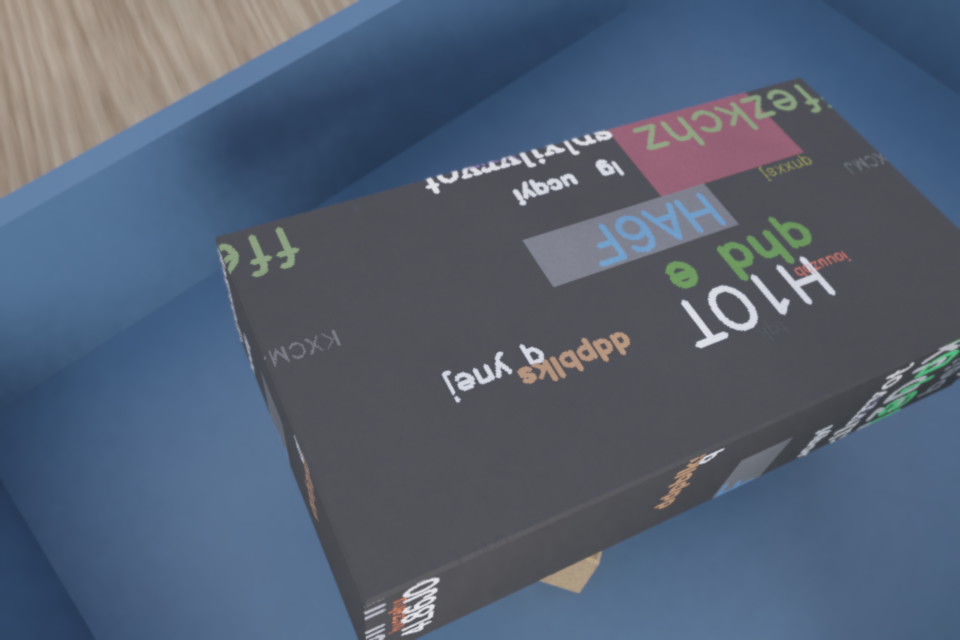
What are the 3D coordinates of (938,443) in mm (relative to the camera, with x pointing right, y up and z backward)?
(154, -41, -276)

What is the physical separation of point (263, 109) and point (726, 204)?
0.480ft

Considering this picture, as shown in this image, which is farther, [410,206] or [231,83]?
[231,83]

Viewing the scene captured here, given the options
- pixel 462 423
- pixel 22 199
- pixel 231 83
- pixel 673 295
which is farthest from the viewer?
pixel 231 83

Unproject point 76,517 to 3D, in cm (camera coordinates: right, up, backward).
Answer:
(-12.8, -6.3, -26.1)

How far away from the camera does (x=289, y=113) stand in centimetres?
27.2

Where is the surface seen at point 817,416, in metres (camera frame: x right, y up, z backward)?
(0.077, -0.022, -0.189)

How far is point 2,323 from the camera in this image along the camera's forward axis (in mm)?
252

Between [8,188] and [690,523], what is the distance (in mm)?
285

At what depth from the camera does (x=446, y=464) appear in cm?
16.1

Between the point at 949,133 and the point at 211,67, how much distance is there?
12.25 inches

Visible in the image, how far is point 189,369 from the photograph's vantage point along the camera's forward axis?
0.938 ft

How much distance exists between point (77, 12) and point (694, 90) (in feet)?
0.903

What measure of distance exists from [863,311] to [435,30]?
17.5 cm

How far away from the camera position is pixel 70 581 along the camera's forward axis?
25.2 centimetres

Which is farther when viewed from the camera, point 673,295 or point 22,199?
point 22,199

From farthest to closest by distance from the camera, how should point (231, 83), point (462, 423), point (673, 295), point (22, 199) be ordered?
point (231, 83) → point (22, 199) → point (673, 295) → point (462, 423)

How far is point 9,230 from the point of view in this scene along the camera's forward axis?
0.753 ft

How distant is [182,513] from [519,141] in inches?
7.41

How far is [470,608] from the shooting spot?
0.180 metres

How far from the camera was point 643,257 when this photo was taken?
19.8cm

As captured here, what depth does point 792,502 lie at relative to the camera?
10.49 inches
